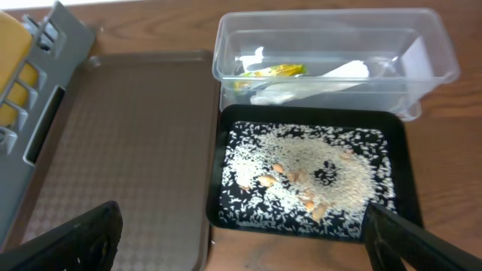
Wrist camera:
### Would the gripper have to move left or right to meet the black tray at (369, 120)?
right

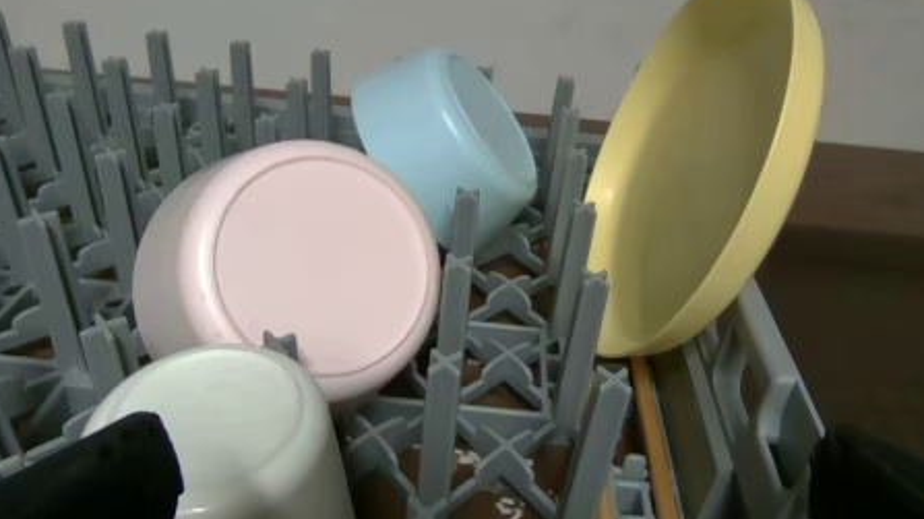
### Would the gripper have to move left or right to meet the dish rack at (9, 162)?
left

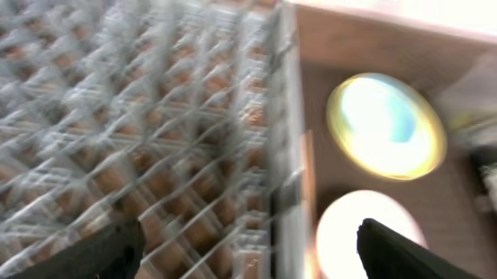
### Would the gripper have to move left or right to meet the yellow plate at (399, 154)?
right

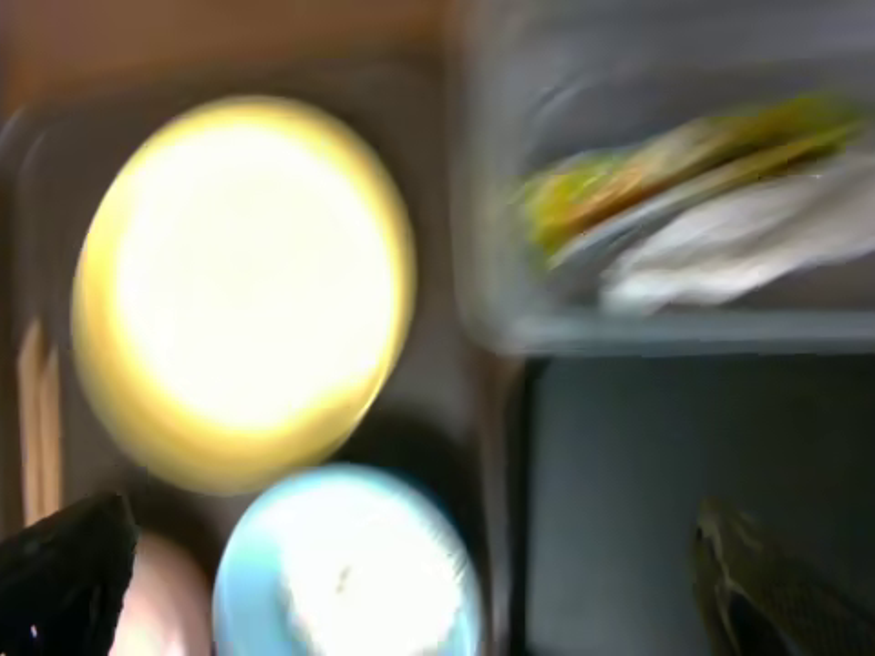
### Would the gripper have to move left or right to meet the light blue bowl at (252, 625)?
left

